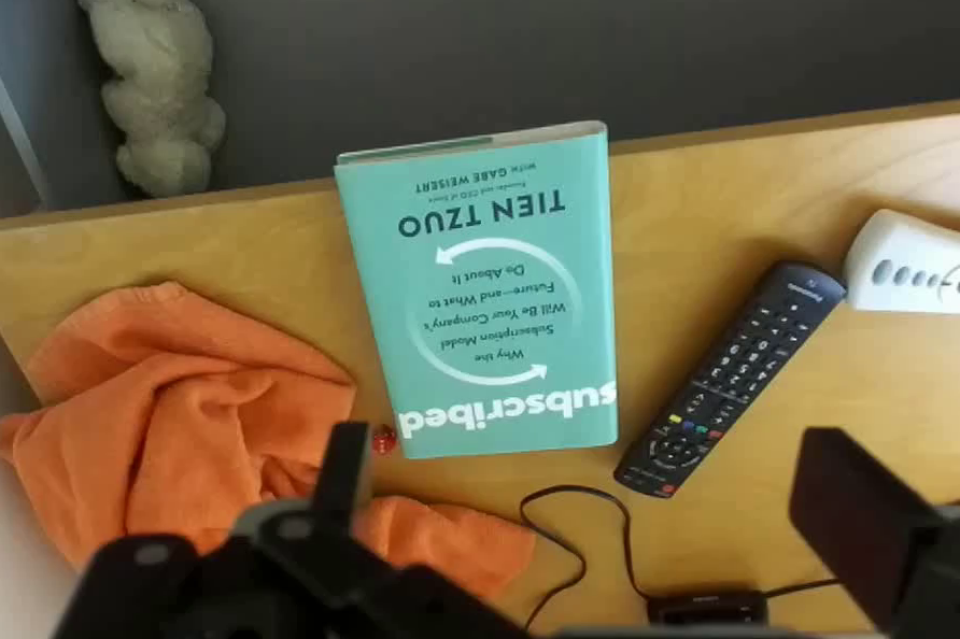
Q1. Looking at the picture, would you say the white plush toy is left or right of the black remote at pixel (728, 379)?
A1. left

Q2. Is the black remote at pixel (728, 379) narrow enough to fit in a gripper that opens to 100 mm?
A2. Yes

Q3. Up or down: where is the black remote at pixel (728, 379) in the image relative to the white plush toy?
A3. down

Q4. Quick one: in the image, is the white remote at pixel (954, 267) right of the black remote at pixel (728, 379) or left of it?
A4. right

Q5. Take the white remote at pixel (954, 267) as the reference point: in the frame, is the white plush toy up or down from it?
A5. up

